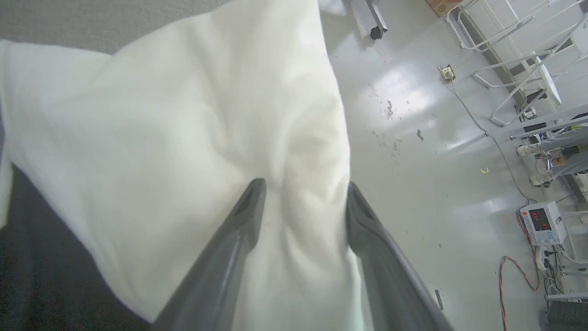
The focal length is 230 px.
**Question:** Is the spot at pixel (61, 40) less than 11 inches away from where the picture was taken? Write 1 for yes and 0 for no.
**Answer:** 1

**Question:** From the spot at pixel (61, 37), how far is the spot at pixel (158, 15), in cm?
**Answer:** 7.0 centimetres

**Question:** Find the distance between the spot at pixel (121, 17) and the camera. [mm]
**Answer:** 159 millimetres

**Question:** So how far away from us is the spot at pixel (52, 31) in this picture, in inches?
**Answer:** 5.1 inches

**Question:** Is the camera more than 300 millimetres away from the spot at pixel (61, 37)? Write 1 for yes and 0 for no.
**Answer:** 0

